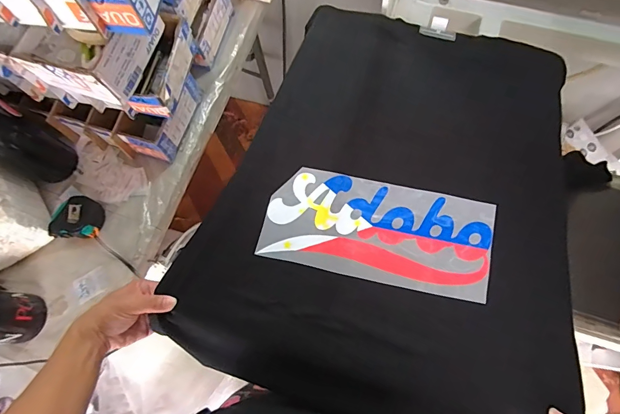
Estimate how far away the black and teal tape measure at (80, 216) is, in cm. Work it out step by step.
Edge pixels: (51, 217), (105, 217)
True span ≈ 9.6 cm
Span in the image = 105 - 51 = 54 px
Focal length ≈ 370 px
Distance from the camera = focal length * true span / span in the image = 370 * 9.6 / 54 = 65.8 cm
